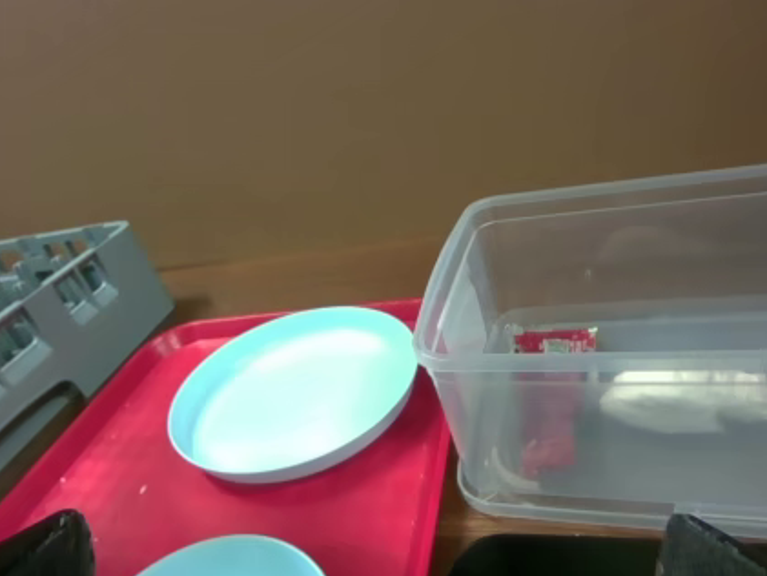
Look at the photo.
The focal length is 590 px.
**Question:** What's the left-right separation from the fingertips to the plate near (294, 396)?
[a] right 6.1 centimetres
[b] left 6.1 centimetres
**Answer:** b

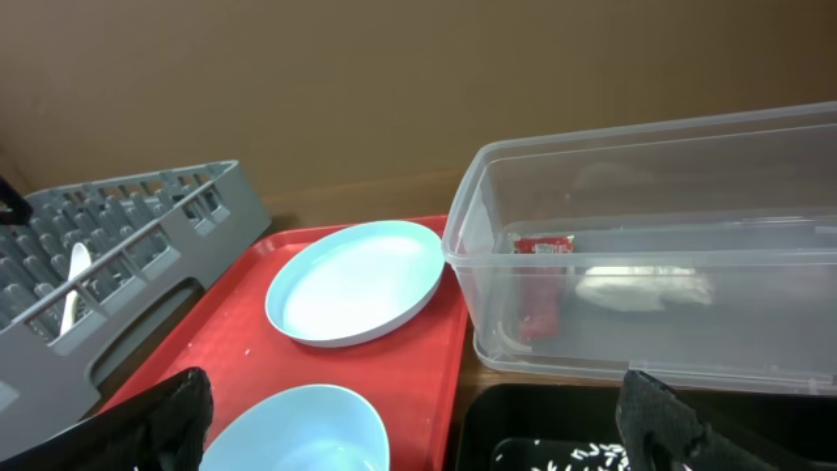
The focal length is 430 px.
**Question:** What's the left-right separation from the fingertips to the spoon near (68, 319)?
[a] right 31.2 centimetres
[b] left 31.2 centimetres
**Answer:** b

